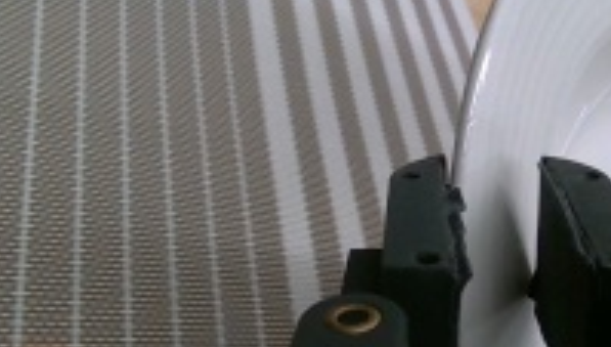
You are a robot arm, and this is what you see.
- viewer distance to point (514, 317) (cm): 10
- depth to point (434, 284) (cm): 7
- foreground pick, point (526, 247) vs point (274, 290): point (526, 247)
- point (256, 268) distance from viewpoint (cm): 22
- measured depth of point (231, 176) (cm): 23
- measured depth of point (155, 87) (cm): 24
- 3D dist point (231, 176) to point (526, 247) (cm): 14
